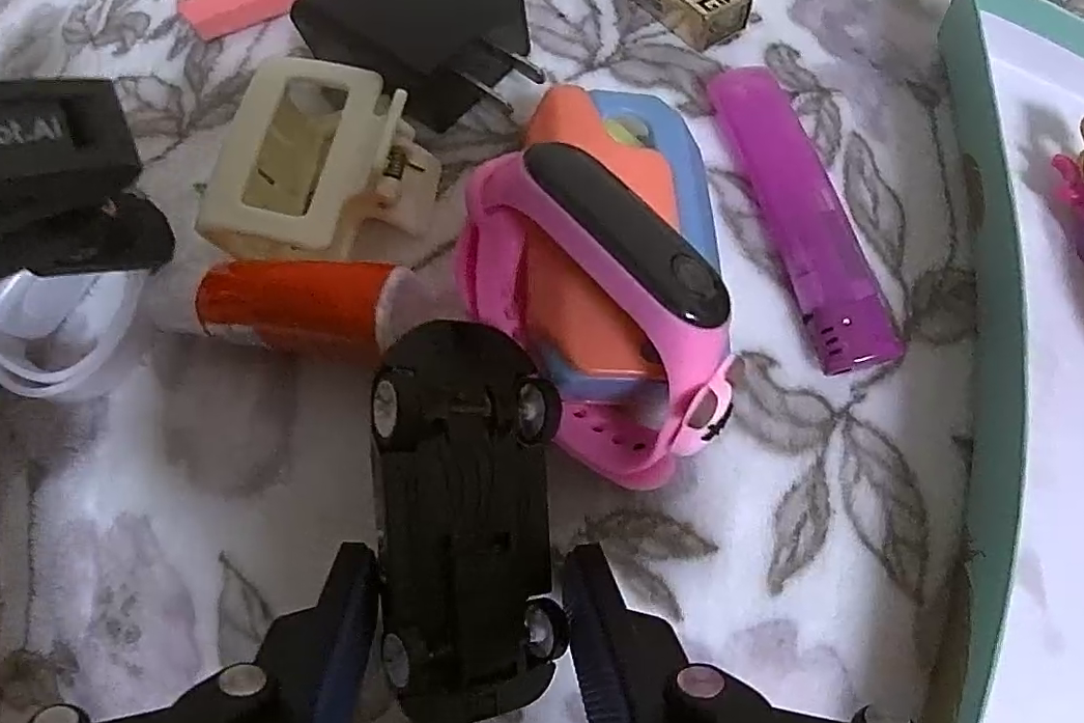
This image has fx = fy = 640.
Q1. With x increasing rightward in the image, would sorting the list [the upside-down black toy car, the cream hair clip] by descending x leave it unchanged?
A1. yes

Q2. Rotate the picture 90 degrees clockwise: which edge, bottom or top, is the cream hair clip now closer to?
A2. top

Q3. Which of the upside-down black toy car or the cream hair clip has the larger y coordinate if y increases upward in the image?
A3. the cream hair clip

